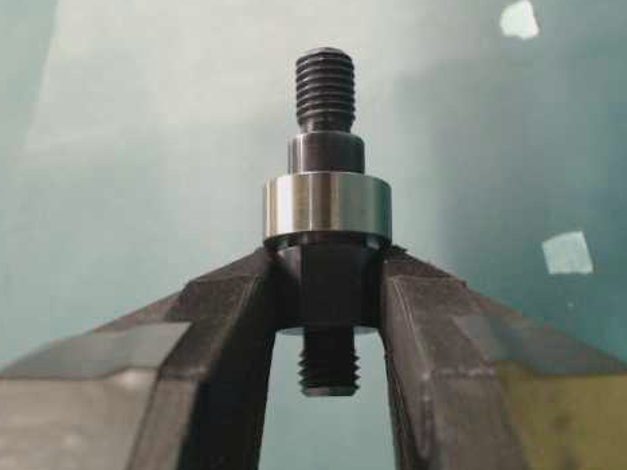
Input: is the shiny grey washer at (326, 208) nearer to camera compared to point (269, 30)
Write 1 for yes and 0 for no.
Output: 1
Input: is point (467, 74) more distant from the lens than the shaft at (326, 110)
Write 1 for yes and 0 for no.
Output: 1
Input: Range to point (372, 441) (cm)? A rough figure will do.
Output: ~23 cm
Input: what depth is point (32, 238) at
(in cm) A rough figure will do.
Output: ~30 cm
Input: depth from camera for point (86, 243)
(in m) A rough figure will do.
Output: ~0.29 m
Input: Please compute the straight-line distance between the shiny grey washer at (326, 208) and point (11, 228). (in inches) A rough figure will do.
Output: ~7 in
